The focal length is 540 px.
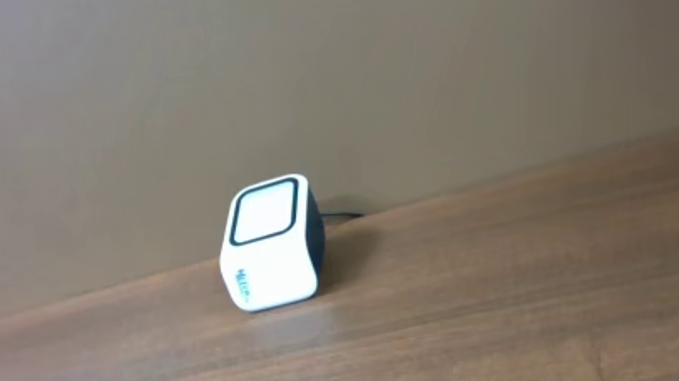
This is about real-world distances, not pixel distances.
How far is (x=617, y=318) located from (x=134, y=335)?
0.47 metres

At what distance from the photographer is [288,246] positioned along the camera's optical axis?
0.50 meters

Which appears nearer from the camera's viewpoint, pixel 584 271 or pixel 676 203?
pixel 584 271

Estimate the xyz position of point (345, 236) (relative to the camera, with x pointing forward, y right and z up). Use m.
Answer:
(0.617, 0.008, -0.053)

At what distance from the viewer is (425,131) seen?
1.962 feet

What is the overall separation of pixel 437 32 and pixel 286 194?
225 millimetres

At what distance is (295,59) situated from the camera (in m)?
0.58

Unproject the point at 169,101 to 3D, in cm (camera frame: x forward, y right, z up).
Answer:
(61.6, -18.4, 9.7)

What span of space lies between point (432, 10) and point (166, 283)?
1.451 ft

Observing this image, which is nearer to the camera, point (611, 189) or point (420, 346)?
point (420, 346)

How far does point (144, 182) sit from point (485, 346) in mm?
459

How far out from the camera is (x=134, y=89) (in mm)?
615

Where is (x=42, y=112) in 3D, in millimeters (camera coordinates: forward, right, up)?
(638, -331, 86)

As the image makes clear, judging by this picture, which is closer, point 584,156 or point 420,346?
point 420,346

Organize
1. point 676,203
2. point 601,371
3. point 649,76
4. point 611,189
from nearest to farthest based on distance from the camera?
point 601,371
point 676,203
point 611,189
point 649,76

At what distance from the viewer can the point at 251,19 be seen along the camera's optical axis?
0.57m

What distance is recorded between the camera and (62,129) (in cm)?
64.5

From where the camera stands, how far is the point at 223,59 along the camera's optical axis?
590 mm

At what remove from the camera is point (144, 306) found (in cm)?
63.9

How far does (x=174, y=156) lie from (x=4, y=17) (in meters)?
0.22

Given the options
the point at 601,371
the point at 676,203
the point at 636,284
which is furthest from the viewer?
the point at 676,203

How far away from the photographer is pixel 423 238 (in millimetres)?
544

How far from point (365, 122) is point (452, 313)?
0.26m
